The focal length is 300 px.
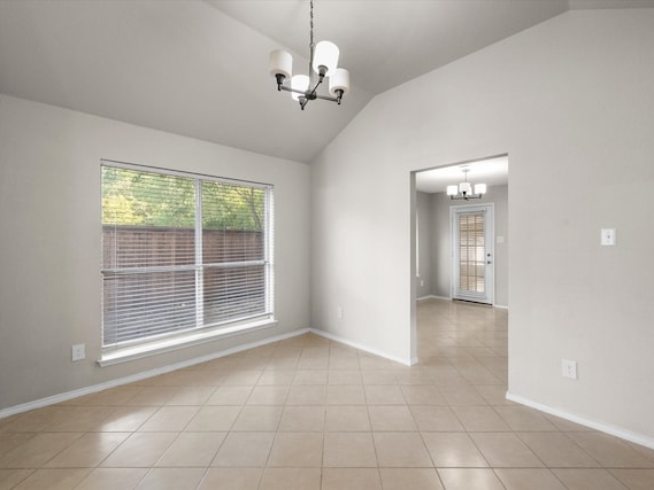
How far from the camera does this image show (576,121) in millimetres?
2081

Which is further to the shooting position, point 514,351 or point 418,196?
point 418,196

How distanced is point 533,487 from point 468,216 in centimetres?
561

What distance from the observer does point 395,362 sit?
322cm

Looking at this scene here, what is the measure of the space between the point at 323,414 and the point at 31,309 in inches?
94.7

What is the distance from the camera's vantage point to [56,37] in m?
2.11

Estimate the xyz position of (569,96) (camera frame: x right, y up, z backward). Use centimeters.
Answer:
(178, 108, -211)

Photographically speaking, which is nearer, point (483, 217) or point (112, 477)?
point (112, 477)

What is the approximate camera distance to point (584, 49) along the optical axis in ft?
6.70

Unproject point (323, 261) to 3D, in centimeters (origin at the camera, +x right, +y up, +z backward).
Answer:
(-4, -23, -416)

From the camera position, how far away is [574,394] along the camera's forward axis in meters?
2.11

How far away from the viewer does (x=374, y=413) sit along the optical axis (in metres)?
2.27

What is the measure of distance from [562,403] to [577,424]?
0.14 m

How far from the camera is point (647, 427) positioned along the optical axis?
1841mm

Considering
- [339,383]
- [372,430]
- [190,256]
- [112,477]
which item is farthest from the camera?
[190,256]

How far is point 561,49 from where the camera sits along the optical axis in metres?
2.14

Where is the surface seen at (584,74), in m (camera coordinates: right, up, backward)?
(1.83, 1.22, -2.04)

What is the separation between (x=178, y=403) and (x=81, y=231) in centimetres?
167

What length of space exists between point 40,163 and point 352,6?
269cm

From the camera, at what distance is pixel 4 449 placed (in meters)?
1.96

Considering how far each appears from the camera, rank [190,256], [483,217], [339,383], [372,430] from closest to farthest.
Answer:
1. [372,430]
2. [339,383]
3. [190,256]
4. [483,217]

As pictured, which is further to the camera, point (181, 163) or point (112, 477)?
point (181, 163)

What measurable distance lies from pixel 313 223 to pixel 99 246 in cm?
245
